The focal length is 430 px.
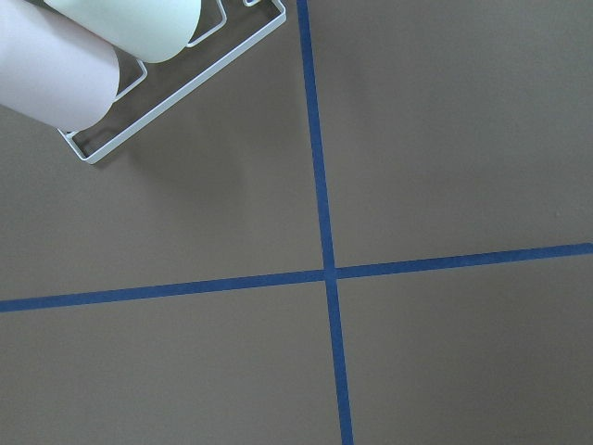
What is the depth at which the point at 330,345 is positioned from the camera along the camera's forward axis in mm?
369

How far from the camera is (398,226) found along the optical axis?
1.236ft

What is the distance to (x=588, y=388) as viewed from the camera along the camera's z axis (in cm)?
36.5

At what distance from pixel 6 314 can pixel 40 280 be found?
4.2 cm

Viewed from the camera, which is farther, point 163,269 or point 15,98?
point 163,269

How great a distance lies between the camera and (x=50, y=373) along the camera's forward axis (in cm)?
36.9

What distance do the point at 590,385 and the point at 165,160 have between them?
41.6cm

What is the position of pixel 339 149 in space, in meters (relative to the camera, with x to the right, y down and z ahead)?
(0.038, -0.067, 0.382)

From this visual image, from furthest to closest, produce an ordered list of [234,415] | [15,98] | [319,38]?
1. [319,38]
2. [234,415]
3. [15,98]

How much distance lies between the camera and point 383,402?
1.199ft

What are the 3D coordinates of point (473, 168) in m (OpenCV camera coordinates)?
(0.155, -0.050, 0.381)

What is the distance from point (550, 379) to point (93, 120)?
0.417 meters

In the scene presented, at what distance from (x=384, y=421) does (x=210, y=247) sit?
21.0cm

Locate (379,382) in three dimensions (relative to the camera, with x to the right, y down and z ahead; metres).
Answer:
(0.070, 0.134, 0.367)

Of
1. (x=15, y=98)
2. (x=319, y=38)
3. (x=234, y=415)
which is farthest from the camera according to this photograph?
(x=319, y=38)

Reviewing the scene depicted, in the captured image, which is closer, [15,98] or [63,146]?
[15,98]

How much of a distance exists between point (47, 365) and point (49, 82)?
24.4cm

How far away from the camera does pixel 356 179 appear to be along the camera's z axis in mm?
380

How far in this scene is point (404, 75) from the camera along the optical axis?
1.273 feet

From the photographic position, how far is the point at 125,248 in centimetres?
37.7

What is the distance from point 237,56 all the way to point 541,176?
0.291m

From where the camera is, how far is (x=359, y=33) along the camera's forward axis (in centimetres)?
39.1
